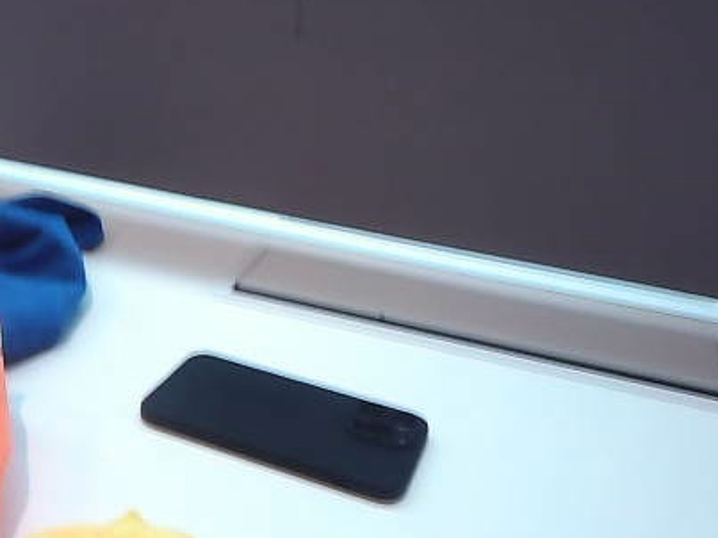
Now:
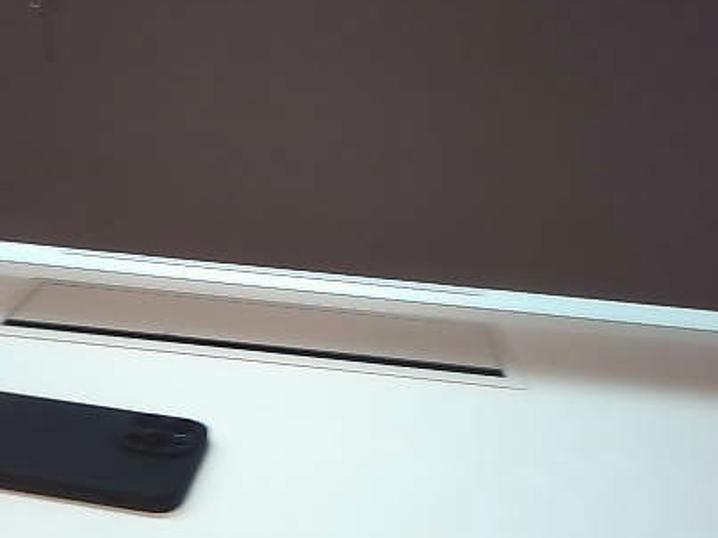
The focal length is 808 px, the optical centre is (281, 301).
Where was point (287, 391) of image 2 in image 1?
[504, 392]
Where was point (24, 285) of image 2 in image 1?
[249, 252]
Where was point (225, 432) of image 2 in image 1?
[442, 428]
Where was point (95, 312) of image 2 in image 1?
[314, 287]
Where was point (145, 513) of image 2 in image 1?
[369, 502]
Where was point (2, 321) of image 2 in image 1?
[231, 288]
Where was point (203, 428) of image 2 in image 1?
[424, 424]
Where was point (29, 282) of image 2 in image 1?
[253, 249]
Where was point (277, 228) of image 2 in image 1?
[500, 218]
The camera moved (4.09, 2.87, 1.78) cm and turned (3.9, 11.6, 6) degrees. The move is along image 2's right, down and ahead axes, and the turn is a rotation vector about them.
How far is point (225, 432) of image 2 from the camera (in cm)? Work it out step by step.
Match in image 1: (442, 428)
Lens distortion: small
With the camera's turn undone = (442, 428) rotated by (-3.9, -11.6, -6) degrees = (293, 473)
Disparity in x = 293 - 225 = 68 px
Pixels from centre = 293 - 281 = 12 px
Depth = (focal length * move right - pixels from centre * move ahead) / disparity = (808 * 4.09 - 12 * 1.78) / 68 = (3304.72 - 21.36) / 68 = 3283.36 / 68 = 48.3 cm
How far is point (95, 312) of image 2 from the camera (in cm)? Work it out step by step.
Match in image 1: (314, 287)
Lens distortion: small
With the camera's turn undone = (314, 287) rotated by (-3.9, -11.6, -6) degrees = (151, 348)
Disparity in x = 151 - 95 = 56 px
Pixels from centre = 151 - 281 = -130 px
Depth = (focal length * move right - pixels from centre * move ahead) / disparity = (808 * 4.09 - (-130) * 1.78) / 56 = (3304.72 - (-231.4)) / 56 = 3536.12 / 56 = 63.1 cm
